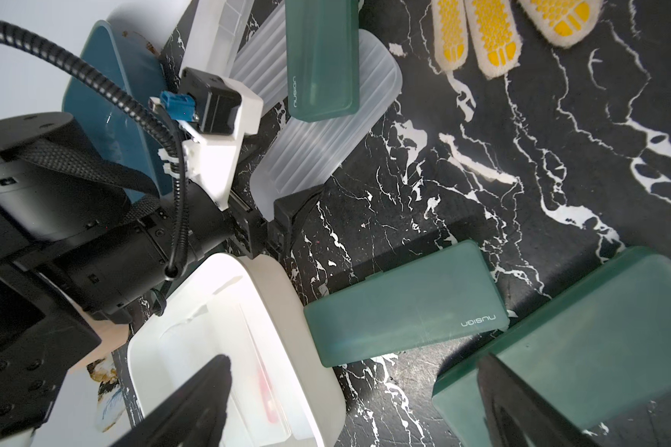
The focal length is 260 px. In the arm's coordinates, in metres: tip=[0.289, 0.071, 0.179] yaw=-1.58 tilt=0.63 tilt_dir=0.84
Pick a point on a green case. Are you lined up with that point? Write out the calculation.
Green case: at (431, 301)
Going straight down, the gripper lands at: (436, 274)
Gap right in the picture ~ -0.005 m
Gap up in the picture ~ -0.023 m
Picture right, in the arm's axes = (cos(yaw), sin(yaw)) = (cos(-1.58), sin(-1.58)) = (-0.009, -1.000)
Picture up, in the arm's axes = (-sin(yaw), cos(yaw)) = (1.000, -0.009)
Move = gap right * picture right + gap up * picture up = -0.005 * (-0.009, -1.000) + (-0.023) * (1.000, -0.009) = (-0.023, 0.005) m
Target = tip + move = (0.289, 0.071) + (-0.023, 0.005) = (0.266, 0.076) m
Length of the move = sqrt((-0.023)**2 + 0.005**2) = 0.024 m
Lined up (within 0.02 m)? 0.024 >= 0.02, so no
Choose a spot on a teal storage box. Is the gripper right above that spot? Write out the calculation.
Teal storage box: at (634, 331)
Going straight down, the gripper lands at: (436, 274)
Gap right in the picture ~ 0.122 m
Gap up in the picture ~ -0.018 m
Picture right, in the arm's axes = (cos(yaw), sin(yaw)) = (cos(-1.58), sin(-1.58)) = (-0.009, -1.000)
Picture up, in the arm's axes = (-sin(yaw), cos(yaw)) = (1.000, -0.009)
Move = gap right * picture right + gap up * picture up = 0.122 * (-0.009, -1.000) + (-0.018) * (1.000, -0.009) = (-0.019, -0.122) m
Target = tip + move = (0.289, 0.071) + (-0.019, -0.122) = (0.270, -0.051) m
Length of the move = sqrt((-0.019)**2 + (-0.122)**2) = 0.123 m
Lined up (within 0.02 m)? 0.123 >= 0.02, so no
